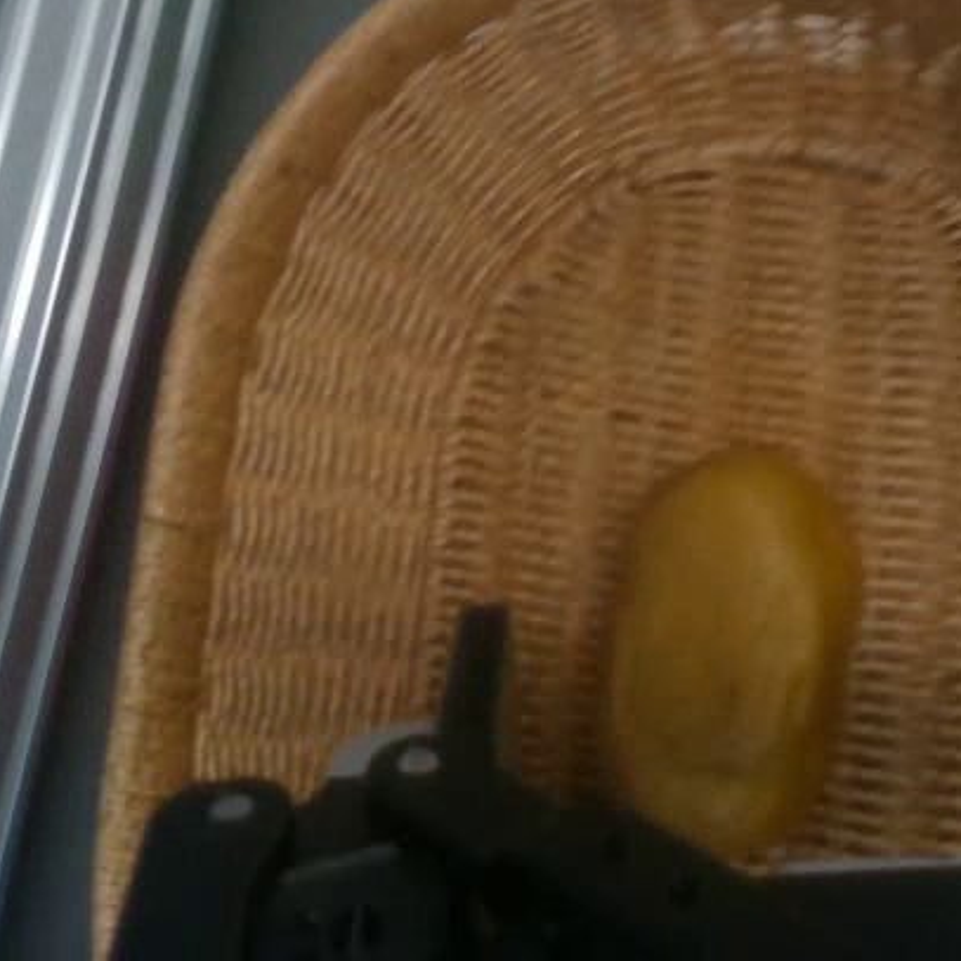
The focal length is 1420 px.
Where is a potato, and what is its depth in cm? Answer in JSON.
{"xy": [730, 641], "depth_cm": 32.7}
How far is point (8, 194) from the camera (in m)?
0.465
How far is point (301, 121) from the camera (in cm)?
35.1
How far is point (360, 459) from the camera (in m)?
0.378
